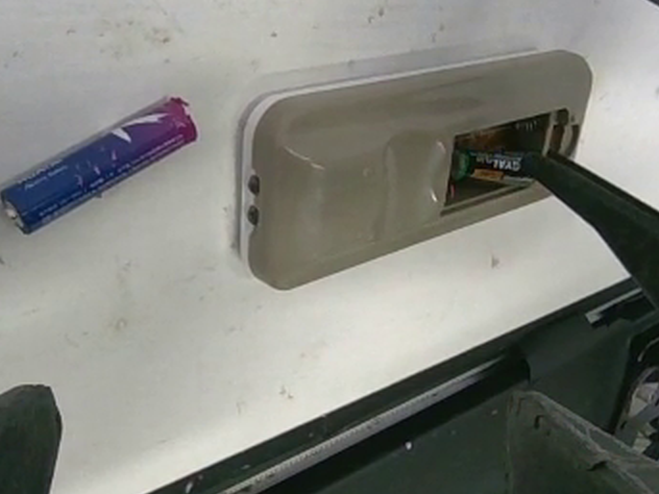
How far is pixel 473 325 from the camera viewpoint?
0.32m

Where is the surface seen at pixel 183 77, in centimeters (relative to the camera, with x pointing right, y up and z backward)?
(-3.3, 3.7, -18.8)

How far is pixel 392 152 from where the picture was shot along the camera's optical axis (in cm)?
21.6

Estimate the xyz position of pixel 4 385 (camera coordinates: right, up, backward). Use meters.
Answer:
(-0.074, -0.032, -0.186)

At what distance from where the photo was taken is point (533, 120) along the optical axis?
25.7 cm

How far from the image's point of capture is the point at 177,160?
19.5 cm

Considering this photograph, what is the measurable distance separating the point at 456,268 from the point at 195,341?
111 mm

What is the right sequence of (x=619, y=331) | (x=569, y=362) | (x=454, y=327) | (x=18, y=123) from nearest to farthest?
1. (x=18, y=123)
2. (x=454, y=327)
3. (x=569, y=362)
4. (x=619, y=331)

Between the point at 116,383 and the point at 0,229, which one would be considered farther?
the point at 116,383

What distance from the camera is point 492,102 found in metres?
0.24

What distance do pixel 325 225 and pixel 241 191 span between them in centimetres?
2.3

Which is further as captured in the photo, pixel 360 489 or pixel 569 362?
pixel 569 362

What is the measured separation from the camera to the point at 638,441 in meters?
0.50

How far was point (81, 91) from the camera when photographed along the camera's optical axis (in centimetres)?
17.2

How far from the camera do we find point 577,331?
1.298ft

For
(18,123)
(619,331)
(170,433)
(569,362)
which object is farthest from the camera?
(619,331)

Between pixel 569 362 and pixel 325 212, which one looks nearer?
pixel 325 212

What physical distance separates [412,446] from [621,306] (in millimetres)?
157

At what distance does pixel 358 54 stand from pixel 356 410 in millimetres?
127

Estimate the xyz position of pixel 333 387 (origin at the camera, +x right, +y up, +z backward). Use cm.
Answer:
(0.1, -4.7, -27.4)

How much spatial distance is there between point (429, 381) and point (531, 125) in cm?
11.0

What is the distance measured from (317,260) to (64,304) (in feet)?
0.21

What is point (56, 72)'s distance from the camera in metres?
0.17
